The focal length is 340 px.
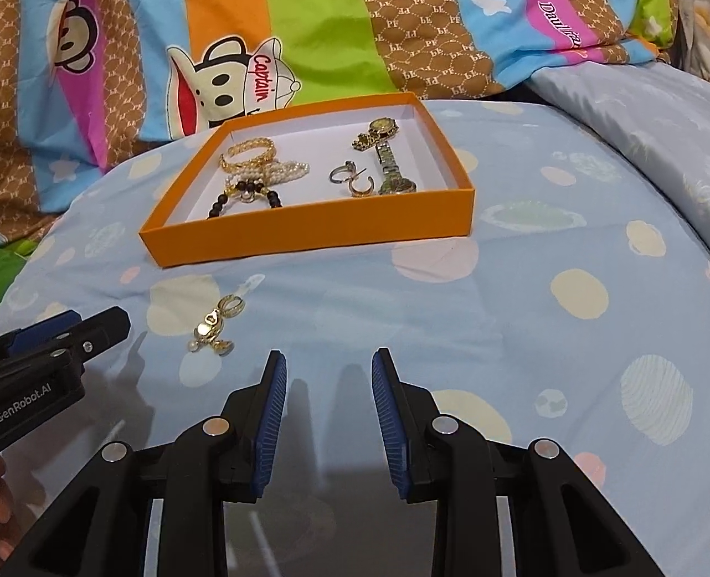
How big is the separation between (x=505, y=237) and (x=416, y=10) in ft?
1.390

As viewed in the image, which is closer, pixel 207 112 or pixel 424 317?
pixel 424 317

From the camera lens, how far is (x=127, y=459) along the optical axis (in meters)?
0.058

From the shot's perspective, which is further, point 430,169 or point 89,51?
point 89,51

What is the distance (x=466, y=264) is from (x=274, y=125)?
26.9 centimetres

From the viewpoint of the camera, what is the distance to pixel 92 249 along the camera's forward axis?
253 mm

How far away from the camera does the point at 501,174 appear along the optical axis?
238 millimetres

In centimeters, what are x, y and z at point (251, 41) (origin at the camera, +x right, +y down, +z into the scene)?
(-15.0, -37.5, 40.4)

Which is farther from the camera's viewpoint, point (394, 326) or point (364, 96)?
point (364, 96)

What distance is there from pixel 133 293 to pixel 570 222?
300 millimetres

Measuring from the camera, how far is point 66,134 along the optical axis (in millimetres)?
422

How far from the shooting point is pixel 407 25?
1.278 ft

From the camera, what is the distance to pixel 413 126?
311 millimetres

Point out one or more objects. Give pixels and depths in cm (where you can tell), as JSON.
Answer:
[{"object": "orange box", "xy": [304, 232], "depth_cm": 19.3}, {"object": "small pearl", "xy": [194, 346], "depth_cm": 16.6}, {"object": "pale blue pillow", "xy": [659, 127]}]

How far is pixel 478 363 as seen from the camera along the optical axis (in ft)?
0.459

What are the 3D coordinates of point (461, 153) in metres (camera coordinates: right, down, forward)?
(0.093, -0.114, 0.267)

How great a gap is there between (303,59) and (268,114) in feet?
0.556

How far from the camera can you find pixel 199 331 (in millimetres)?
171
